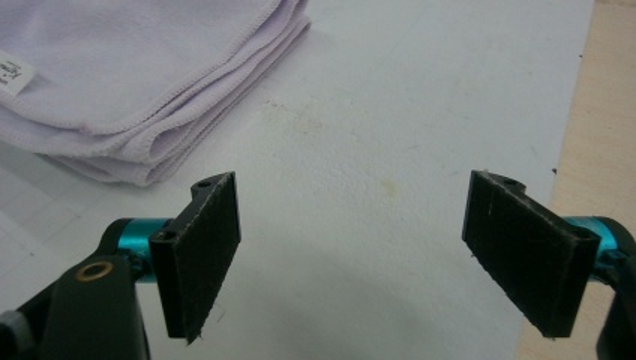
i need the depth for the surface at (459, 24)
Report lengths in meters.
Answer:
Approximately 0.268 meters.
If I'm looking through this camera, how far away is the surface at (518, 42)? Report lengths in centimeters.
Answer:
About 24.9 centimeters.
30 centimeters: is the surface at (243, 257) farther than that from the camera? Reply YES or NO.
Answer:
NO
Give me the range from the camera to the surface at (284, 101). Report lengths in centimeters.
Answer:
Approximately 21.3 centimeters.
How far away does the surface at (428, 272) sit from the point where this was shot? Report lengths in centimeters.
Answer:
It's about 14.0 centimeters away.
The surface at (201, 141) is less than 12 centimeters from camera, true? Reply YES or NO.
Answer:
NO
